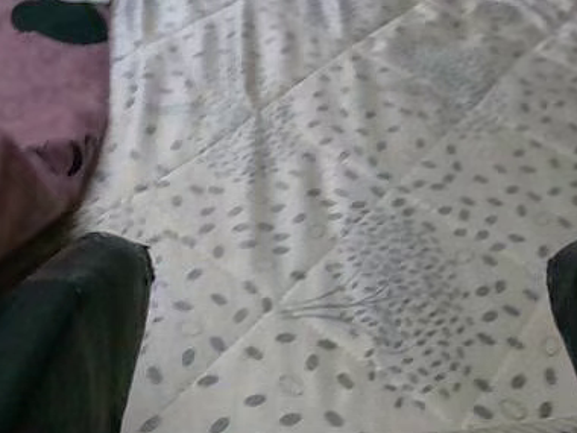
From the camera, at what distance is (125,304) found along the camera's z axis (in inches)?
3.57

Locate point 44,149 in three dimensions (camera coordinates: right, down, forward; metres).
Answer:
(-0.115, -0.032, 0.297)

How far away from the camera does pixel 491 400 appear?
0.26 m

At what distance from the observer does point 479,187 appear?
0.35 m

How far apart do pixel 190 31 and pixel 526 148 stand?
0.23m

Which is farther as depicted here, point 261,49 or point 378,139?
point 261,49

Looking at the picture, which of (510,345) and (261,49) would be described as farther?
(261,49)

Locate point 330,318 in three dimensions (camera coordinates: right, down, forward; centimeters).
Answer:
(1.9, 4.7, 28.2)

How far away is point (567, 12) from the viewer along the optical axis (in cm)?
50.0

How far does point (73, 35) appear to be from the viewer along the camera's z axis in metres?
0.38

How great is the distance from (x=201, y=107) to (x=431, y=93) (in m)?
0.15

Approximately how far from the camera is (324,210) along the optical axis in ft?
1.07

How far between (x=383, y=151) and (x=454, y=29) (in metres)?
0.16

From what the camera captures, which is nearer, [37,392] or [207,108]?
[37,392]

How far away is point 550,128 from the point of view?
0.39 metres

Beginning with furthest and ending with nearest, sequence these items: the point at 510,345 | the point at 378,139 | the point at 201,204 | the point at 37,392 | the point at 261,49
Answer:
the point at 261,49, the point at 378,139, the point at 201,204, the point at 510,345, the point at 37,392

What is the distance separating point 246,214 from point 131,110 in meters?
0.10

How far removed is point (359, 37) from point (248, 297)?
0.777ft

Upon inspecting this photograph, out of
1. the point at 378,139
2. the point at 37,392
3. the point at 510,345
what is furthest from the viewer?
the point at 378,139

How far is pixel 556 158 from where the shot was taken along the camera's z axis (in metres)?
0.37

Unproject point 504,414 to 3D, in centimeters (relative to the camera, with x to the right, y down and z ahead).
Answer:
(9.3, 8.4, 26.1)

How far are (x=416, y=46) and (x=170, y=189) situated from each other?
221 millimetres

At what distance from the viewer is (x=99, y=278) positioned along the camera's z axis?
0.08m
